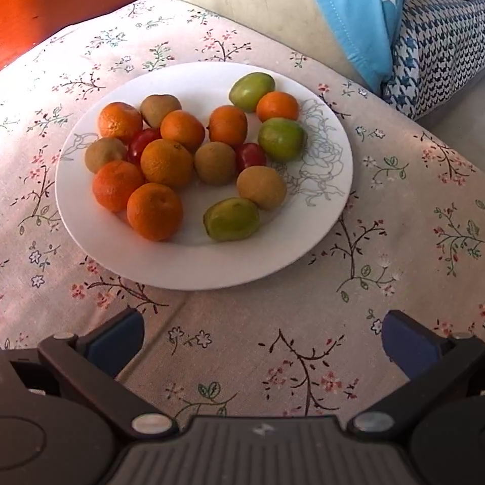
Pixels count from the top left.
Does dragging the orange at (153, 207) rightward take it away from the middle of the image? No
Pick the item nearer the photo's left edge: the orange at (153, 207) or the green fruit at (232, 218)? The orange
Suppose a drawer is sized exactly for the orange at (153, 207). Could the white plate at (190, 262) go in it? No
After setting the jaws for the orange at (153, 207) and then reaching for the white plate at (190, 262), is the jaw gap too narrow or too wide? Too narrow
